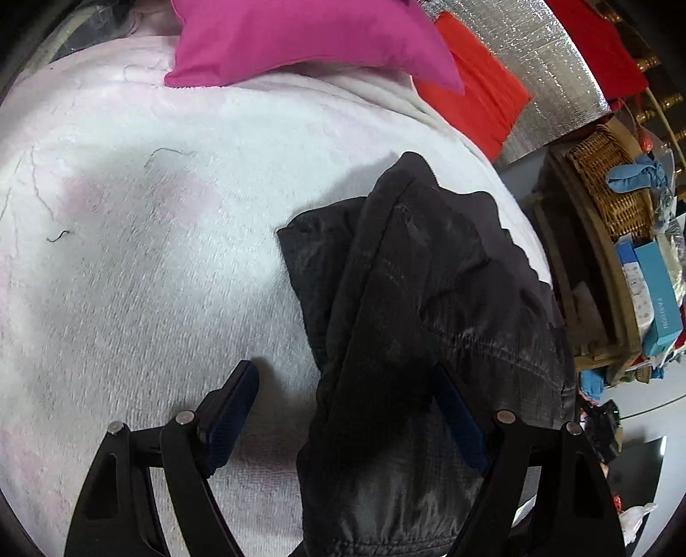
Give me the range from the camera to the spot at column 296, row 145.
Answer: 0.175 meters.
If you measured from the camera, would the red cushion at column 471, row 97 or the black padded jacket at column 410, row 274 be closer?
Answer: The black padded jacket.
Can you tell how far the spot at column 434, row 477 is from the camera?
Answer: 0.086 meters.
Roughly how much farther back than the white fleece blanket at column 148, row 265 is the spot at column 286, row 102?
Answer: 0.089 meters.
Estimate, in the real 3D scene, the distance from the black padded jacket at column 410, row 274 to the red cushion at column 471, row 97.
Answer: 0.705 meters.
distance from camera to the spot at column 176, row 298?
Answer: 0.103 meters.
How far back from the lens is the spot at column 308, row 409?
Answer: 0.122 meters.
